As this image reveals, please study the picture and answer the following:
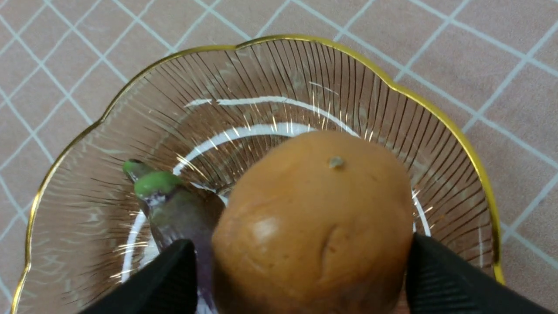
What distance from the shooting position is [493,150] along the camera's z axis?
20.2cm

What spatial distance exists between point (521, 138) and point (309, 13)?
0.143 meters

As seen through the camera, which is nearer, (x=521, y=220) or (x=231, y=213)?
(x=231, y=213)

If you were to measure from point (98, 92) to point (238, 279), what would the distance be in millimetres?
236

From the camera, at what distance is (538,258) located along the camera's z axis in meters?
0.182

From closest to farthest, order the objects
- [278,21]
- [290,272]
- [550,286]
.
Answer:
[290,272] → [550,286] → [278,21]

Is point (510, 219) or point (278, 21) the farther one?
point (278, 21)

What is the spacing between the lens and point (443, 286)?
87 millimetres

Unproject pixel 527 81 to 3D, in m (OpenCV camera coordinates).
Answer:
(0.131, -0.042, 0.209)

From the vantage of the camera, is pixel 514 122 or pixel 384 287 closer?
pixel 384 287

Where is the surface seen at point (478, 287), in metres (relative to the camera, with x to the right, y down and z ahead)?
(0.039, 0.025, 0.077)

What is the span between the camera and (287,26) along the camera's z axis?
25.7cm

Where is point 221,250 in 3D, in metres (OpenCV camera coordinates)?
(-0.014, 0.022, 0.095)

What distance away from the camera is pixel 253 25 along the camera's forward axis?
0.261 metres

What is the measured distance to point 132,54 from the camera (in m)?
0.281

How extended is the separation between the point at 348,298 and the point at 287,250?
1.8cm

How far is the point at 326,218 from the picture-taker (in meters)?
0.087

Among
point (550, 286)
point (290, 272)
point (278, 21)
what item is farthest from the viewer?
point (278, 21)

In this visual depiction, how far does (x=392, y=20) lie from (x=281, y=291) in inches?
8.02

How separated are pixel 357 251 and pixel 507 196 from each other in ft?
0.464

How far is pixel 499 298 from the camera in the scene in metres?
0.073

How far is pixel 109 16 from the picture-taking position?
11.60 inches

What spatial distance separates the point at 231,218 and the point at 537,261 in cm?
16.0
